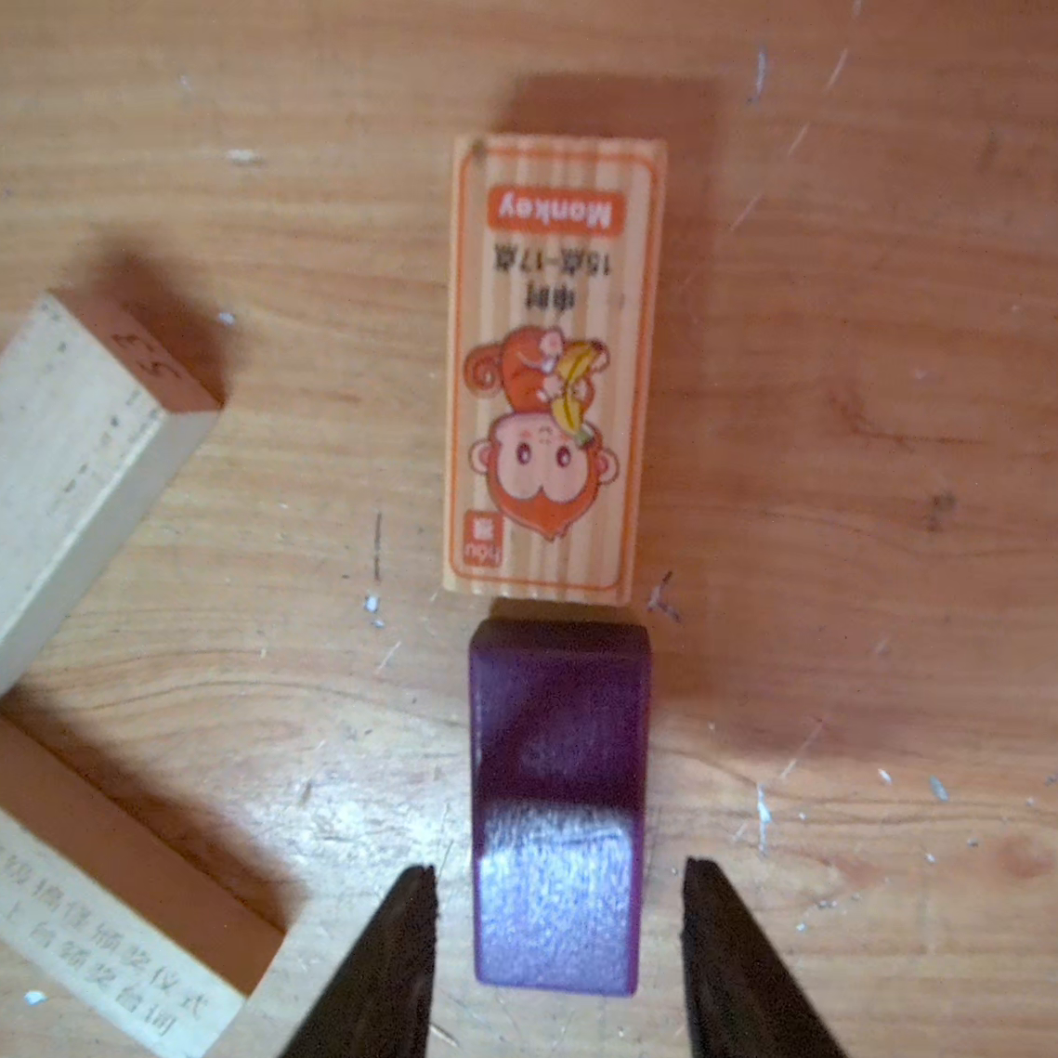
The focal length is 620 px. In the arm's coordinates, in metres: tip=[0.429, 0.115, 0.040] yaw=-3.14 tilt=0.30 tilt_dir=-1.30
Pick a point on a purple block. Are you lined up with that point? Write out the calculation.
Purple block: pixel (556, 800)
Spot straight below the gripper: (566, 889)
Error right in the picture ≈ -0.002 m
Error up in the picture ≈ 0.014 m
Picture right, in the arm's axes = (cos(yaw), sin(yaw)) = (cos(-3.14), sin(-3.14)) = (-1.000, -0.002)
Picture up, in the arm's axes = (-sin(yaw), cos(yaw)) = (0.002, -1.000)
Move = error right × picture right + error up × picture up = -0.002 × (-1.000, -0.002) + 0.014 × (0.002, -1.000) = (0.002, -0.014) m
New position = tip + move = (0.429, 0.115) + (0.002, -0.014) = (0.431, 0.101) m
Distance to move = √(0.002² + (-0.014)²) = 0.014 m
Lined up (within 0.02 m)? 0.014 < 0.02, so yes
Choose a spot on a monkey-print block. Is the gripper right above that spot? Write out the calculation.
Monkey-print block: pixel (554, 367)
Spot straight below the gripper: (566, 889)
Error right in the picture ≈ -0.004 m
Error up in the picture ≈ 0.074 m
Picture right, in the arm's axes = (cos(yaw), sin(yaw)) = (cos(-3.14), sin(-3.14)) = (-1.000, -0.002)
Picture up, in the arm's axes = (-sin(yaw), cos(yaw)) = (0.002, -1.000)
Move = error right × picture right + error up × picture up = -0.004 × (-1.000, -0.002) + 0.074 × (0.002, -1.000) = (0.004, -0.074) m
New position = tip + move = (0.429, 0.115) + (0.004, -0.074) = (0.433, 0.041) m
Distance to move = √(0.004² + (-0.074)²) = 0.074 m
Lined up (within 0.02 m)? 0.074 ≥ 0.02, so no
